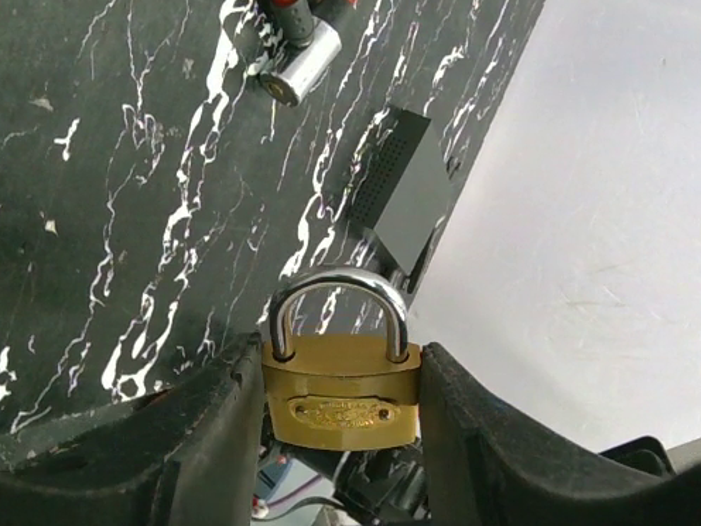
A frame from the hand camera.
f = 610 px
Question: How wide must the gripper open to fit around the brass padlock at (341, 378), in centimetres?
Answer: 3.5 centimetres

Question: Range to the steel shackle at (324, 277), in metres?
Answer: 0.132 metres

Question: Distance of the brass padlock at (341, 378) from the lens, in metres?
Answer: 0.129 metres

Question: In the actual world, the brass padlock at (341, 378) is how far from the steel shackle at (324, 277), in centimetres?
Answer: 2.2 centimetres

